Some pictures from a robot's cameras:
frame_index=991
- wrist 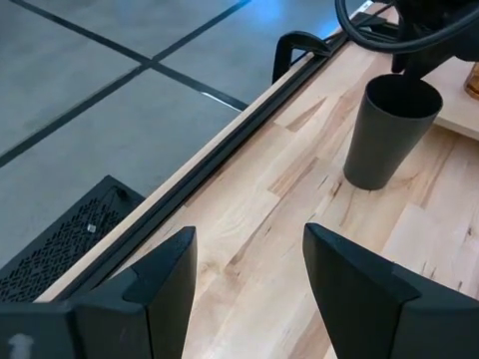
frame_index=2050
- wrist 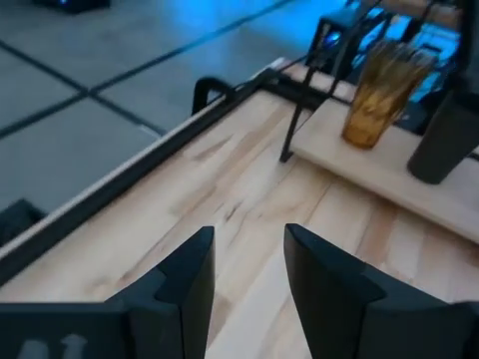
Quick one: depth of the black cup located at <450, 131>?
roughly 18.8 inches

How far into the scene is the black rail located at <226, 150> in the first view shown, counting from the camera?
roughly 18.2 inches

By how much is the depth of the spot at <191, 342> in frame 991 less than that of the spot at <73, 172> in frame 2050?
50.4 inches

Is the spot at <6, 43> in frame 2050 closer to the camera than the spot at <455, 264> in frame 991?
no

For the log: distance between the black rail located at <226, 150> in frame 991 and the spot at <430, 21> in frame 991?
roughly 10.6 inches

